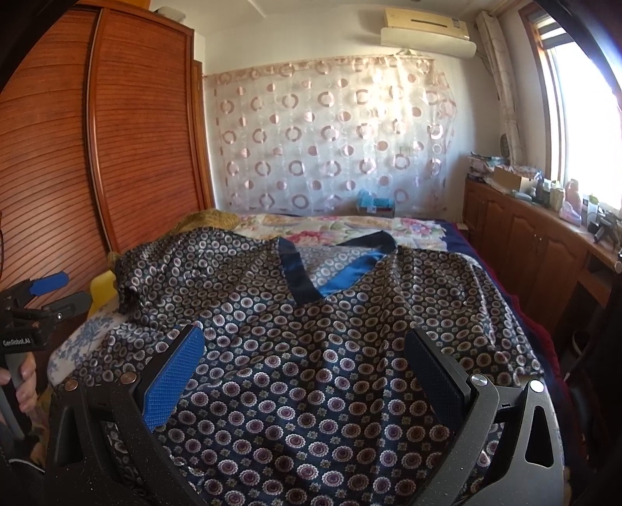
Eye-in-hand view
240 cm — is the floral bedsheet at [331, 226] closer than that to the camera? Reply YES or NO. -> YES.
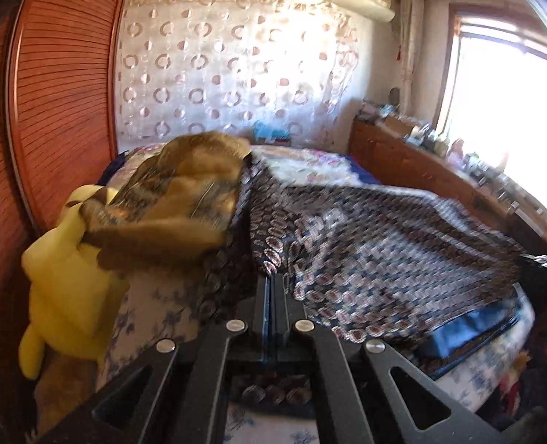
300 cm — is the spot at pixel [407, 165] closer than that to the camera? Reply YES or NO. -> YES.
